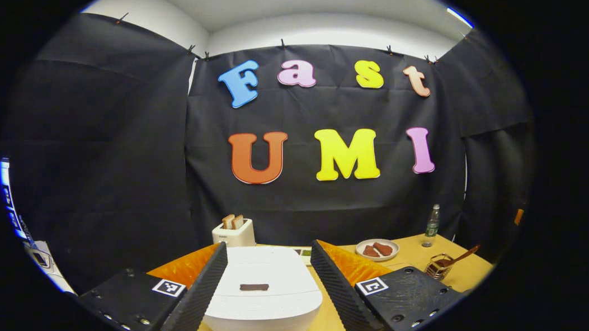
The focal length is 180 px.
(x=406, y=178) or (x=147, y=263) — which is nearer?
(x=147, y=263)

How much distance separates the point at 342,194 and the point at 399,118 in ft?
1.86

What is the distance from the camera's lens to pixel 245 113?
0.90m

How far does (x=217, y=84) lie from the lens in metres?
0.91

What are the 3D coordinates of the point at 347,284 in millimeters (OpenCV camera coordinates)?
(31, 73, 73)

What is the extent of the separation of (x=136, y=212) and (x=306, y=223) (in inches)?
32.00

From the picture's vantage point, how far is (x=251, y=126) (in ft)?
2.92

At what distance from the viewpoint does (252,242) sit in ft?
2.28

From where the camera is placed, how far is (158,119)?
2.159 feet

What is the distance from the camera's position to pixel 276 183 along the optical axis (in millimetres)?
859

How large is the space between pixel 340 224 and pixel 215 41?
2248mm

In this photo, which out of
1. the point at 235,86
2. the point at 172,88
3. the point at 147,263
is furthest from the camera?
the point at 235,86

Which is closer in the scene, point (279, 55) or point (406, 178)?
point (406, 178)

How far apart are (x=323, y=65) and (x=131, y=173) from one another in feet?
3.92

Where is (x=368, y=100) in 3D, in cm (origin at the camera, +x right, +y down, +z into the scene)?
(41.9, -39.9, 86.5)

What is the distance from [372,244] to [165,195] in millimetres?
1011

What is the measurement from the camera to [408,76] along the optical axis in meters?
0.82

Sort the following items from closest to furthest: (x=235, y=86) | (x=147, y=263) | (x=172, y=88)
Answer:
(x=147, y=263) → (x=172, y=88) → (x=235, y=86)

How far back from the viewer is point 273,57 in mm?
917

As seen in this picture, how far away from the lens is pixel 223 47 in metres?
1.36

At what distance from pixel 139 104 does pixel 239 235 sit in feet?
2.64

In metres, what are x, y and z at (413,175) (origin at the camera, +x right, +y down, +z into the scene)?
(0.638, 0.056, 0.794)

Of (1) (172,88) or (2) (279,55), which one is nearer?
(1) (172,88)
